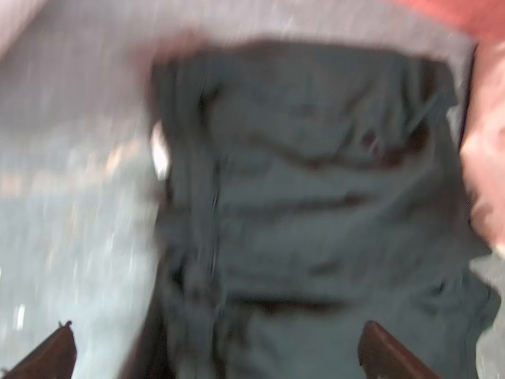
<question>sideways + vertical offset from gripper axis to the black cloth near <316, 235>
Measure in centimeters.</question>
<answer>Go 10.6 cm right and 9.9 cm down.</answer>
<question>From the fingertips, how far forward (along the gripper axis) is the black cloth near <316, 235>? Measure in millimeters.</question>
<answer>Around 181 mm forward.</answer>
